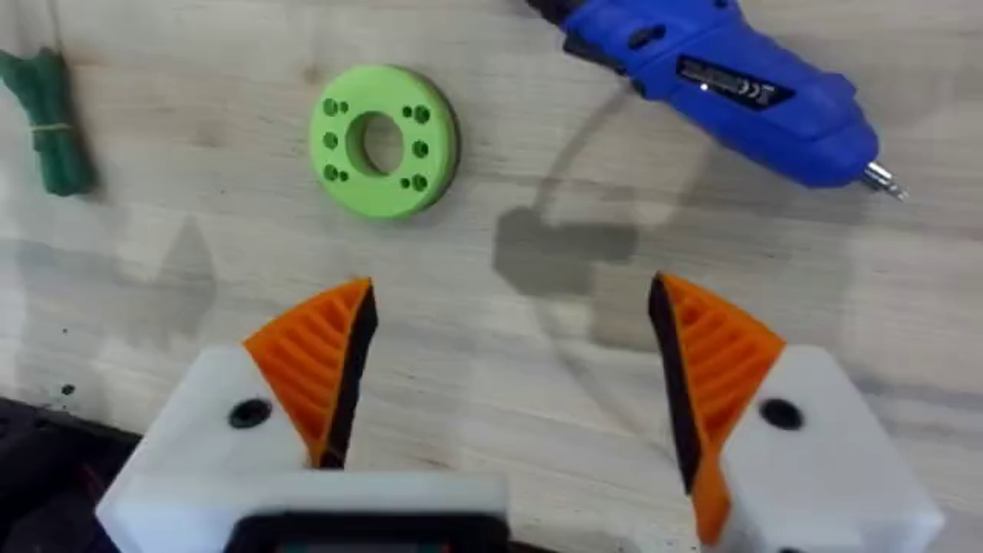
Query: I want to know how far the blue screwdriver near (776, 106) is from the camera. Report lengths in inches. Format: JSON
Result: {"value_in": 9.7}
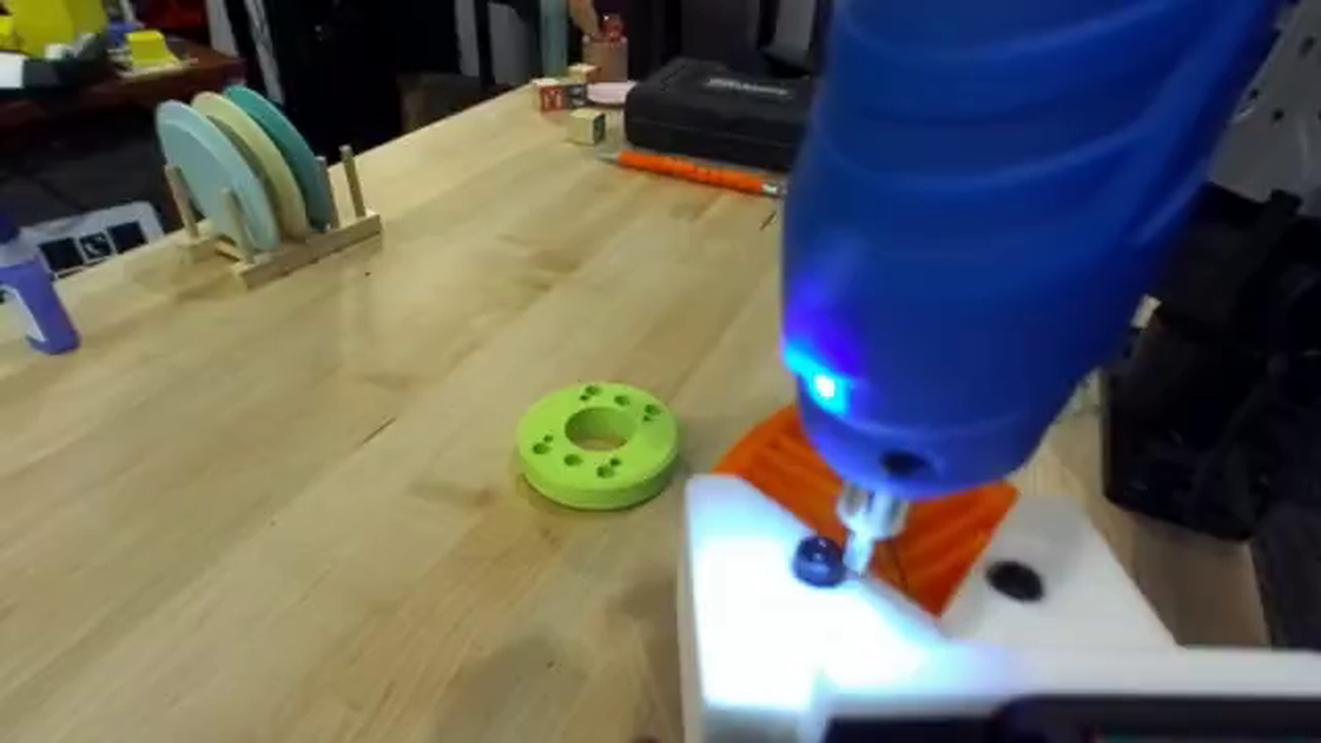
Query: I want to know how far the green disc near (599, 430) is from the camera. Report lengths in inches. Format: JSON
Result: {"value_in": 16.8}
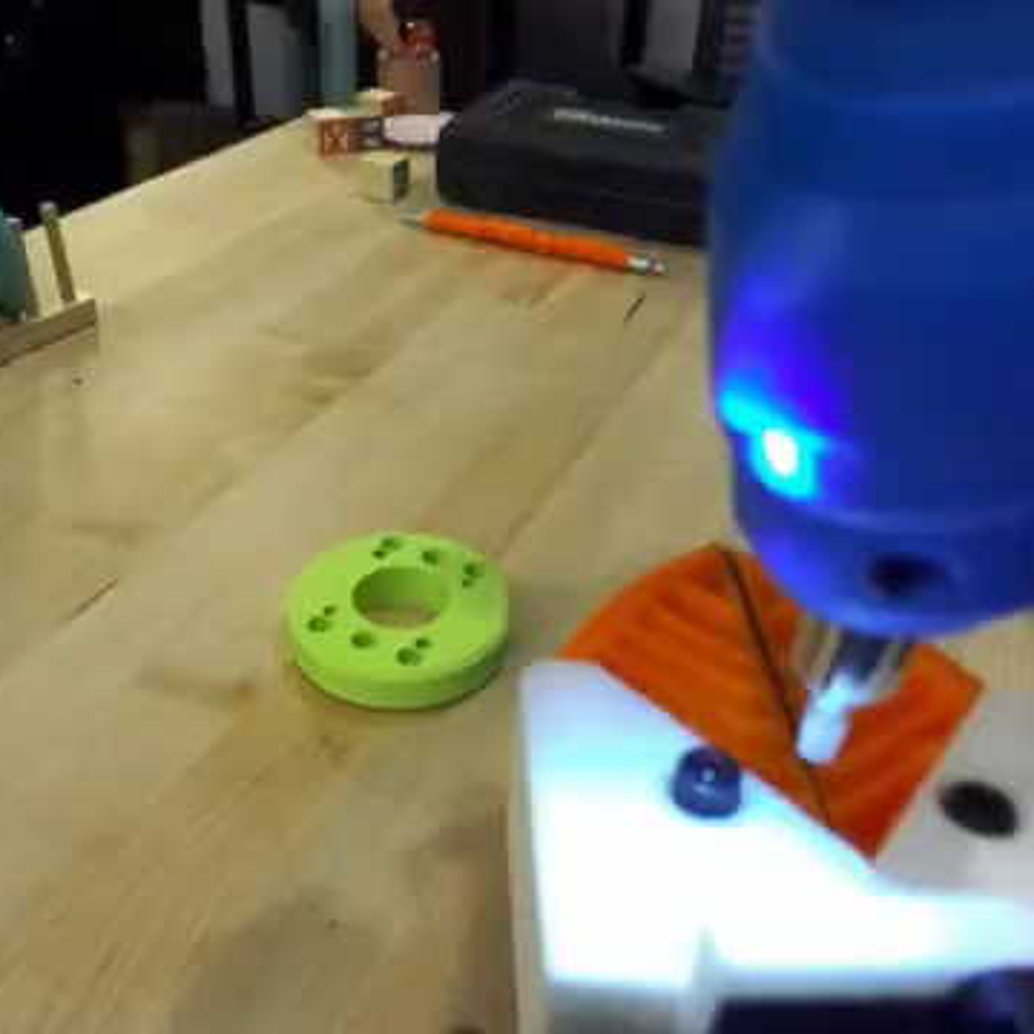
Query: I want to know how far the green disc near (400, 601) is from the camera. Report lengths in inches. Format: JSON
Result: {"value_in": 16.8}
